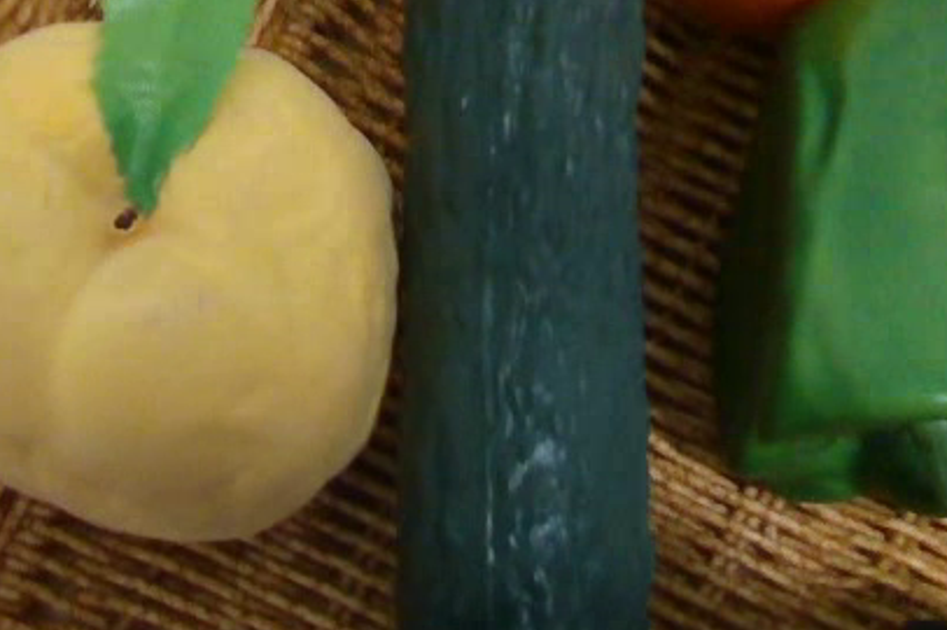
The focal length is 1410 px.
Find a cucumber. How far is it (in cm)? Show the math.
Position in the image: (523, 416)
Edges: (404, 422), (647, 416)
Apparent size = sqrt((647 - 404)^2 + (422 - 416)^2) = 243 px
True size ≈ 3.5 cm
Distance from the camera = focal length * true size / apparent size = 1410 * 3.5 / 243 = 20.3 cm
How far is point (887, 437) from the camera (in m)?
0.23
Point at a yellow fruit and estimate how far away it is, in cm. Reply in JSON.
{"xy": [141, 325], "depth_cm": 19.5}
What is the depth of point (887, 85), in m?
0.21
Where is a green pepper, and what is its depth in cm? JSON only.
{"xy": [931, 229], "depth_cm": 20.7}
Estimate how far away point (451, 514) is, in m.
0.20
